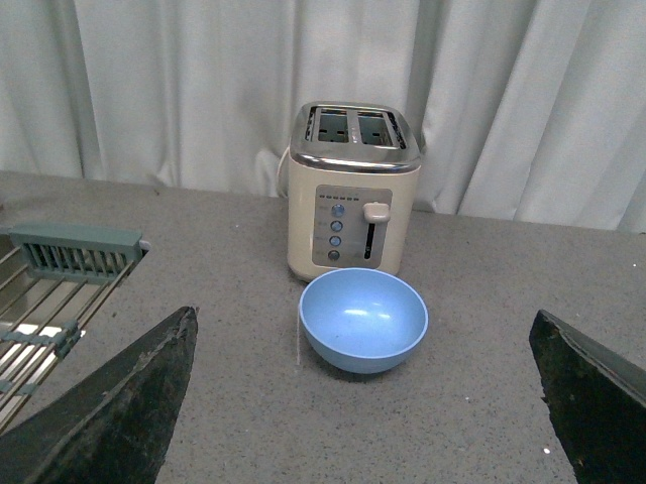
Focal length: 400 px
[request] Quick one: depth of the spot at 486,171? Tell me briefly.
[reply] About 670 millimeters from the camera.
[request] Give me the depth of the spot at 284,140. Tell me briefly.
[reply] Roughly 708 millimeters.
[request] Can you see whether the spot at 34,355 or the spot at 296,107 is farther from the camera? Tell me briefly.
[reply] The spot at 296,107, by depth.
[request] Find the depth of the spot at 468,31. Tell me briefly.
[reply] The camera is 550 millimeters from the spot at 468,31.
[request] Is the spot at 19,218 at less than 2000 millimeters from the camera? Yes or no?
[reply] Yes.
[request] Tell me how far it is between the spot at 472,33 and the spot at 284,140. Tell me briefly.
[reply] roughly 334 millimeters
[request] From the camera, how far is the spot at 472,33? Tell me briefly.
[reply] Approximately 553 millimeters.
[request] Tell me the distance between the spot at 19,218 and the spot at 296,107. Tell me briefly.
[reply] approx 491 millimeters
